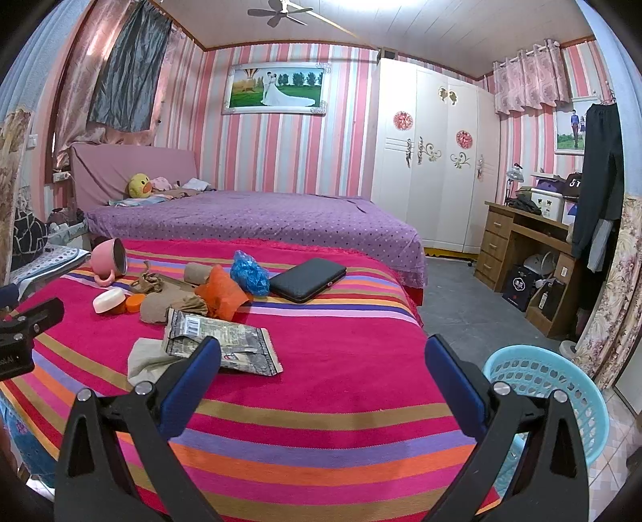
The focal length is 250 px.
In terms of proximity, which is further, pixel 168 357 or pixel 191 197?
pixel 191 197

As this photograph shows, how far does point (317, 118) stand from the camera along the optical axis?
8.752 ft

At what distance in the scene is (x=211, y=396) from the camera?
0.190 meters

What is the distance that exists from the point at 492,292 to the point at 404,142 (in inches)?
65.80

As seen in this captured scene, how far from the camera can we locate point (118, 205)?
131.0cm

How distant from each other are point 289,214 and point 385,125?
5.474 feet

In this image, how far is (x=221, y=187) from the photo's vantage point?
2.941 meters

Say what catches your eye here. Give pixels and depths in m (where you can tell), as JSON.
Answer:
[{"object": "blue plastic wad", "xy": [248, 274], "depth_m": 0.382}, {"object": "wooden desk", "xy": [522, 245], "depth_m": 1.590}, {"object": "light blue basket", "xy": [549, 381]}, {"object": "orange bag", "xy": [220, 291], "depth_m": 0.299}, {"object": "printed foil wrapper", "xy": [224, 341]}, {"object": "black case", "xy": [306, 279], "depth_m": 0.426}]

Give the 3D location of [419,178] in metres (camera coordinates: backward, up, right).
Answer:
(-2.332, 0.881, 1.013)

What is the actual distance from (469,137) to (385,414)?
9.749 ft

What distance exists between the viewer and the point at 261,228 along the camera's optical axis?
1110 mm

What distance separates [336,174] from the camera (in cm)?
291.3

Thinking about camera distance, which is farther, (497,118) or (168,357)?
(497,118)

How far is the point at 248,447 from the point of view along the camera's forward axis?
0.489 feet

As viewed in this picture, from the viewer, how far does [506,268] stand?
5.524 feet

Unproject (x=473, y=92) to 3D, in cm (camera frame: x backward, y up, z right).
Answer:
(-196.2, 200.8, 177.6)

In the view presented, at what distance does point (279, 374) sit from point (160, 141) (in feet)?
9.642
